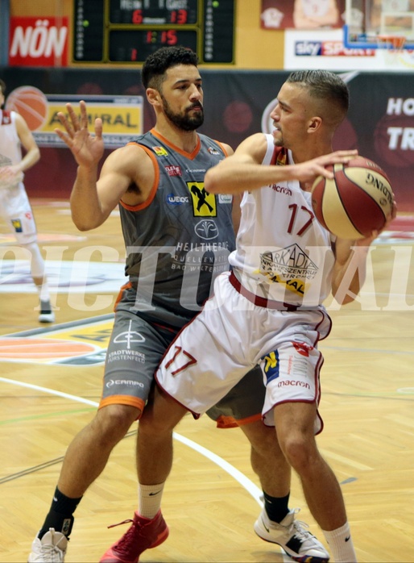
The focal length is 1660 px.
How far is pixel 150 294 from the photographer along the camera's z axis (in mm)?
6902

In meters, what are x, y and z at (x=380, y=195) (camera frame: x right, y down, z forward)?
(0.60, -0.29, 5.72)

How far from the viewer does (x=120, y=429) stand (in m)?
6.10

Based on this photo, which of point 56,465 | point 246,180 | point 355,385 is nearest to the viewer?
point 246,180

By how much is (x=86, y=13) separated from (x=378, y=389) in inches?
958

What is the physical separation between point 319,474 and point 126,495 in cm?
225

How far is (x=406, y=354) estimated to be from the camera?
13.1 meters

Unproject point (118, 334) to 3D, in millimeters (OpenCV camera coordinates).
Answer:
(-356, 213, 6707)

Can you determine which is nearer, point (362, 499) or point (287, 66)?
point (362, 499)

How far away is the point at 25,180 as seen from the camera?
34.8m

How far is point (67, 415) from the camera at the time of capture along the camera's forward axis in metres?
9.98

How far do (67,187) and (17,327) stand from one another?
19840mm

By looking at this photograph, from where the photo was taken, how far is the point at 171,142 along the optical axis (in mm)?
7238

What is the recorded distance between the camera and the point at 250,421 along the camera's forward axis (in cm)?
670

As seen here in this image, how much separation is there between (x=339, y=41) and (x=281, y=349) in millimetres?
28327

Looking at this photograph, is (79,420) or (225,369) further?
(79,420)

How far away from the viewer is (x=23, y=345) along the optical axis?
13.4 metres

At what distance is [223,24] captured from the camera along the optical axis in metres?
33.4

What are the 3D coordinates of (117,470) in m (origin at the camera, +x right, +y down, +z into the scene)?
(-0.45, 0.95, 8.38)

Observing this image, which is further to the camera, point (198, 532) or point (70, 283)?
point (70, 283)

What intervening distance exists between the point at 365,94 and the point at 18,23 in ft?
31.3

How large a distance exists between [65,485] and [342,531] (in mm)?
1074

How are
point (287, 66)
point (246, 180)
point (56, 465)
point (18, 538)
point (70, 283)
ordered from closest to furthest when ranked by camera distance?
point (246, 180), point (18, 538), point (56, 465), point (70, 283), point (287, 66)
